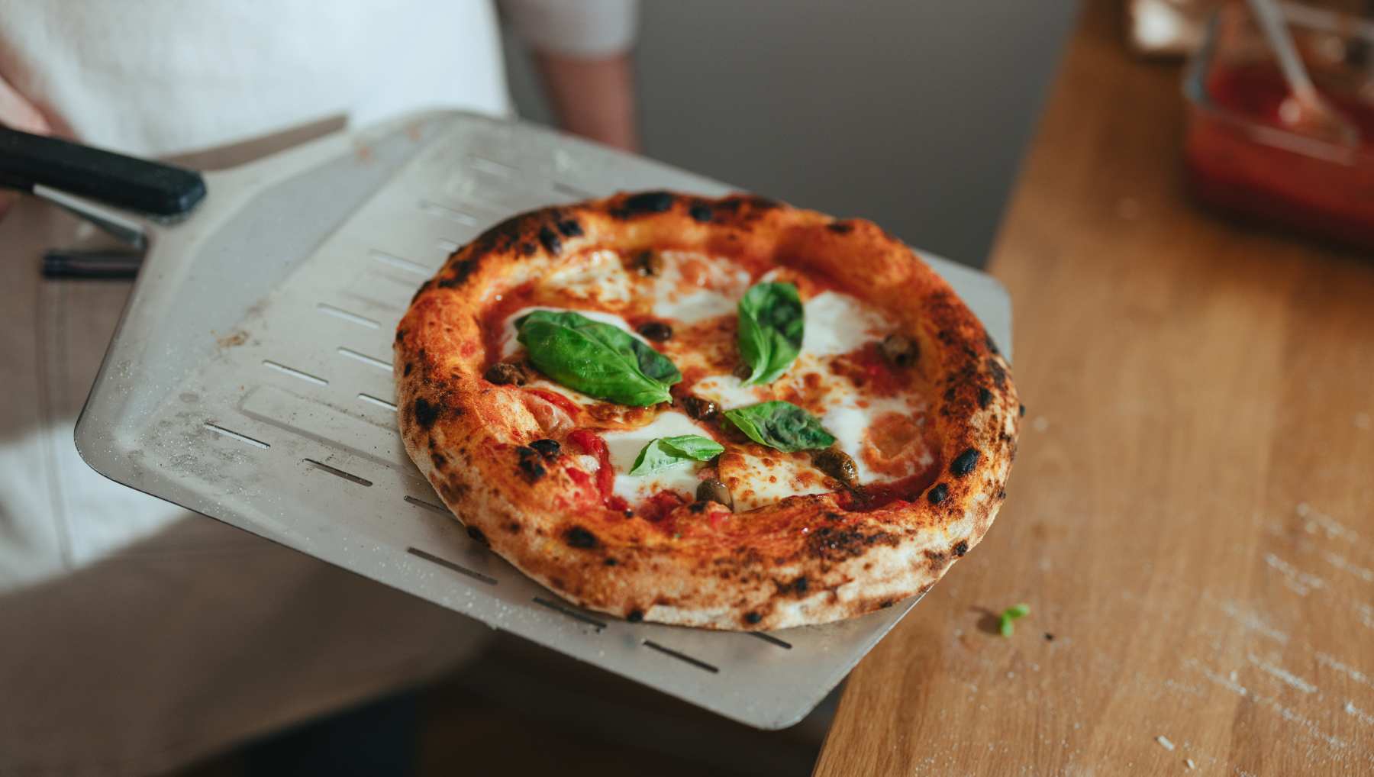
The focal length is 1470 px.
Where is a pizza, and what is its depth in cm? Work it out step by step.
Pixel: (707, 411)
Edges: (395, 361), (1010, 455)
Size in the image = √((1010 - 395)² + (455 - 361)²) = 622 px
Physical size ≈ 28.9 cm
Distance from the camera = focal length × physical size / size in the image = 1470 × 28.9 / 622 = 68.3 cm
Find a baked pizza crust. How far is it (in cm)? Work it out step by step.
Pixel: (735, 549)
Edges: (400, 385), (1004, 472)
Size in the image = √((1004 - 400)² + (472 - 385)²) = 610 px
Physical size ≈ 27.1 cm
Distance from the camera = focal length × physical size / size in the image = 1470 × 27.1 / 610 = 65.3 cm
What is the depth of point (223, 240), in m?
0.752
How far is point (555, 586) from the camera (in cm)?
61.7
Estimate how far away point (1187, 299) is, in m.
0.963
